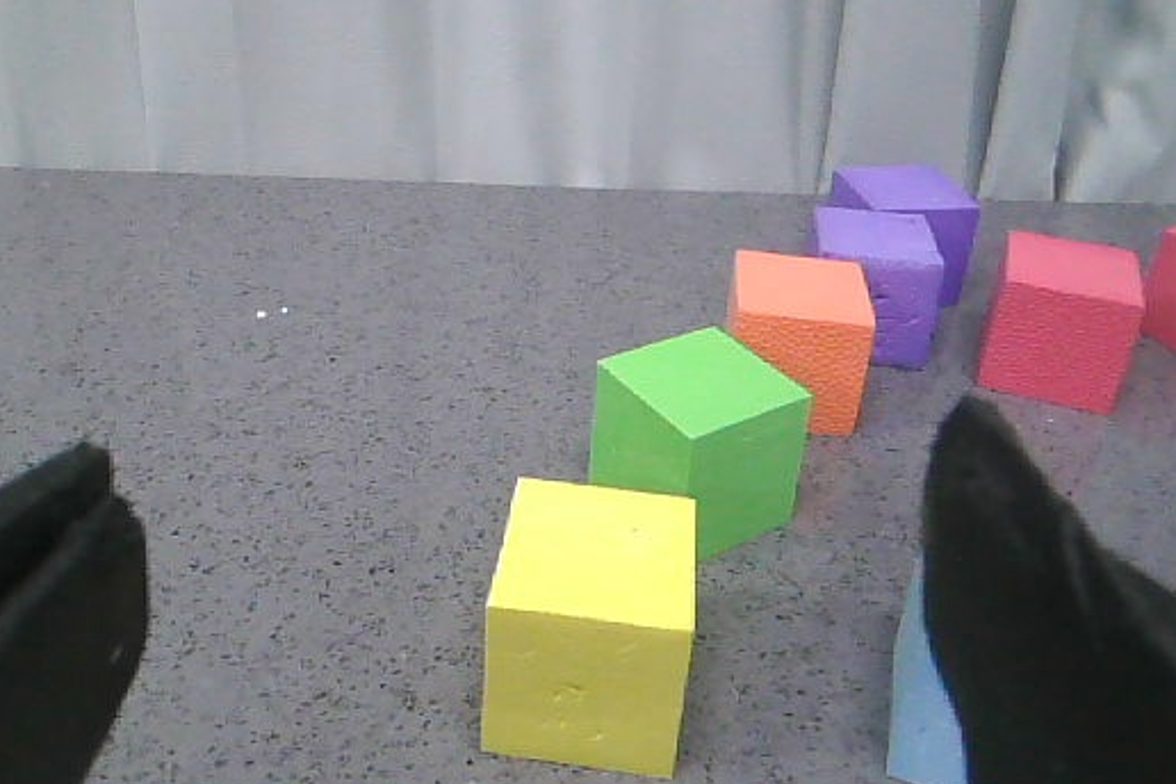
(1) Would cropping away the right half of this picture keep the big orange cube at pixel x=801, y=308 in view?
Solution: no
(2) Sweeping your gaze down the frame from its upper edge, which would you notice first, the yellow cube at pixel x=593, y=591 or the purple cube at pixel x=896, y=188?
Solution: the purple cube
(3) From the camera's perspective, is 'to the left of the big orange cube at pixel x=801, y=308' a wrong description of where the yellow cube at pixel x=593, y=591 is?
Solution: no
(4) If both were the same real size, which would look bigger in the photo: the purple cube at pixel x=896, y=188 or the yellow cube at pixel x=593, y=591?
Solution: the yellow cube
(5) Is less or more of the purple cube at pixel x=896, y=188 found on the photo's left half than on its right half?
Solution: less
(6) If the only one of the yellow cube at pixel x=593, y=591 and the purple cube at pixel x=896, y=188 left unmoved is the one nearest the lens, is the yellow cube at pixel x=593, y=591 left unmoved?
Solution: yes
